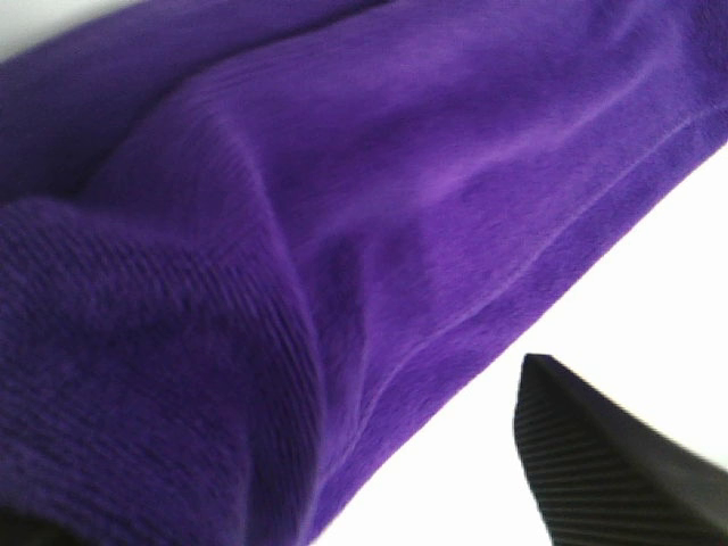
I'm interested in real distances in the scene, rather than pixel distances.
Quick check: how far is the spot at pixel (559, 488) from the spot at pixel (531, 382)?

2cm

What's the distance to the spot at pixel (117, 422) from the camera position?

8cm

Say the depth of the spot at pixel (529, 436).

11cm

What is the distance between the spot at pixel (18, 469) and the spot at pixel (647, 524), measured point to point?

8cm

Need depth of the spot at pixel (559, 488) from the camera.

10cm

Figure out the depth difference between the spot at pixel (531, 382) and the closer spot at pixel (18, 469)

4cm

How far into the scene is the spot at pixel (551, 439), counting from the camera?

10cm

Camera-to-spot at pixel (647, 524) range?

7cm

